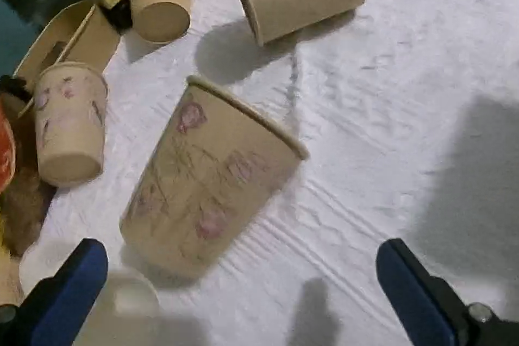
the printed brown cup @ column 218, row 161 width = 6 centimetres.
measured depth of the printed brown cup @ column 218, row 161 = 14 centimetres.
